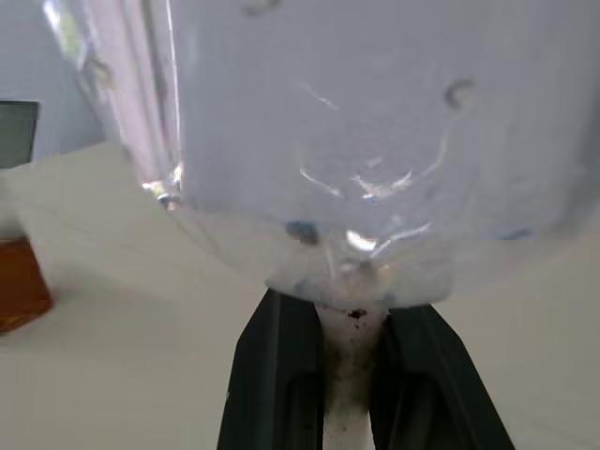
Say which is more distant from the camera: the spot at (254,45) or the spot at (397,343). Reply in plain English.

The spot at (254,45) is farther.

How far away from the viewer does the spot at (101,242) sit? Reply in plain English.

That's 0.37 meters.

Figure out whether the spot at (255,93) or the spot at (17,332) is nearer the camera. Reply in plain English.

It looks like the spot at (255,93) is nearer.

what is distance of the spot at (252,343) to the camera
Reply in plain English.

It's about 0.06 meters away.

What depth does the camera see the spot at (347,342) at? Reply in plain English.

0.07 meters or so.

